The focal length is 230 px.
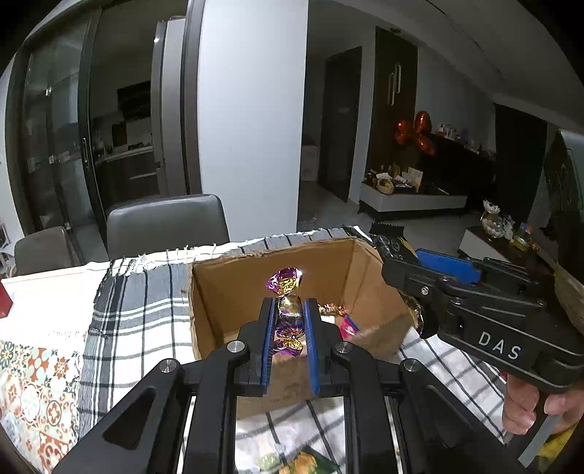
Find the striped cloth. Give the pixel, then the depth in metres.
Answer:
[146, 292], 0.402 metres

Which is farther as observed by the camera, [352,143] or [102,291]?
[352,143]

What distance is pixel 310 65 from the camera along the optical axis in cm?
257.2

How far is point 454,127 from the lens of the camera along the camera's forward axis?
7.588ft

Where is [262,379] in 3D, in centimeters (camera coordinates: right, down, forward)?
(-0.9, 4.6, 6.8)

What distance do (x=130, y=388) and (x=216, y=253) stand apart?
370 mm

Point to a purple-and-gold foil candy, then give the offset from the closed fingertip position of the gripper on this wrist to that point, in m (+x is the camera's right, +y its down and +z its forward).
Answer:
(288,306), offset (0.000, -0.001, -0.007)

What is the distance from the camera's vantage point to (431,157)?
2318 mm

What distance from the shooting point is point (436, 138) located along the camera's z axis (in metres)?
2.17

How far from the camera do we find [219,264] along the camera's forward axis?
259mm

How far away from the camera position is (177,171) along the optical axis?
1214 mm

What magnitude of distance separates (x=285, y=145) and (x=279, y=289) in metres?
1.26

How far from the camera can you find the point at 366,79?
189.8cm

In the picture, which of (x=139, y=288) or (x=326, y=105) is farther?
(x=326, y=105)

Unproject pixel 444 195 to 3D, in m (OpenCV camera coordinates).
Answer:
(2.090, -0.706, 2.447)

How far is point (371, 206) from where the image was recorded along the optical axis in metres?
2.44

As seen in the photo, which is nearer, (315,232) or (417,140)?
(315,232)

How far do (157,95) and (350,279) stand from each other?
1517 mm

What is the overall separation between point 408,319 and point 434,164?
3080 millimetres
